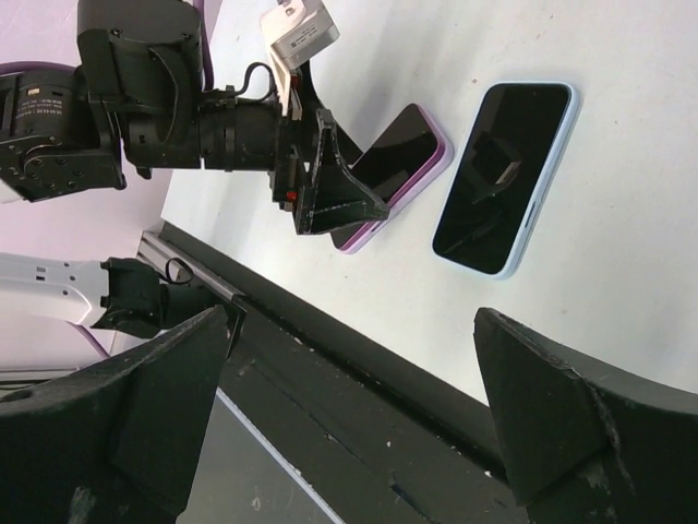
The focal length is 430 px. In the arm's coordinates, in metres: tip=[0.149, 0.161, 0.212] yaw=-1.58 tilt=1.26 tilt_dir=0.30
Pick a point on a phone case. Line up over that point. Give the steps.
Phone case: at (519, 245)
Spot straight below the gripper: (551, 341)
Offset right in the picture ≈ -0.012 m
Offset up in the picture ≈ 0.068 m
Picture right, in the arm's axes = (cos(yaw), sin(yaw)) = (cos(-1.58), sin(-1.58)) = (-0.009, -1.000)
Picture up, in the arm's axes = (-sin(yaw), cos(yaw)) = (1.000, -0.009)
Move = offset right × picture right + offset up × picture up = -0.012 × (-0.009, -1.000) + 0.068 × (1.000, -0.009) = (0.068, 0.011) m
New position = tip + move = (0.149, 0.161) + (0.068, 0.011) = (0.217, 0.172) m
Length of the move = √(0.068² + 0.011²) = 0.069 m
Already lined up (within 0.02 m)? 0.069 ≥ 0.02, so no
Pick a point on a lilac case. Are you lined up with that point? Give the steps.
Lilac case: at (434, 166)
Spot straight below the gripper: (551, 341)
Offset right in the picture ≈ -0.076 m
Offset up in the picture ≈ 0.151 m
Picture right, in the arm's axes = (cos(yaw), sin(yaw)) = (cos(-1.58), sin(-1.58)) = (-0.009, -1.000)
Picture up, in the arm's axes = (-sin(yaw), cos(yaw)) = (1.000, -0.009)
Move = offset right × picture right + offset up × picture up = -0.076 × (-0.009, -1.000) + 0.151 × (1.000, -0.009) = (0.152, 0.075) m
New position = tip + move = (0.149, 0.161) + (0.152, 0.075) = (0.301, 0.236) m
Length of the move = √(0.152² + 0.075²) = 0.169 m
Lined up (within 0.02 m)? 0.169 ≥ 0.02, so no
